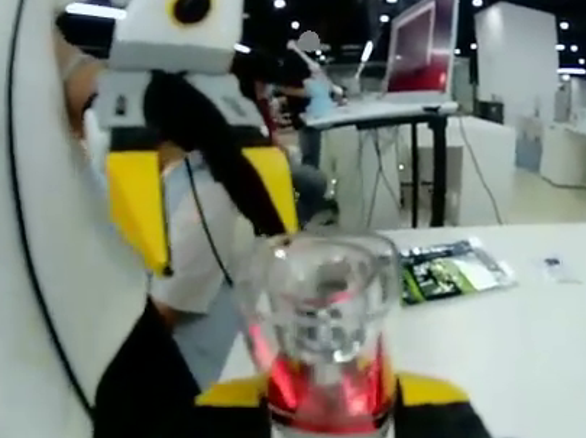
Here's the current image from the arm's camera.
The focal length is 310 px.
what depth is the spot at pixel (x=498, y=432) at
130 mm
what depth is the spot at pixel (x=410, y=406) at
75 mm
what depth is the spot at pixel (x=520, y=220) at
1833 mm
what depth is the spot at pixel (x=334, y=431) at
73 mm
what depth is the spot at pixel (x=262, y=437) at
67 mm
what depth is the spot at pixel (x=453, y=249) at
361 mm
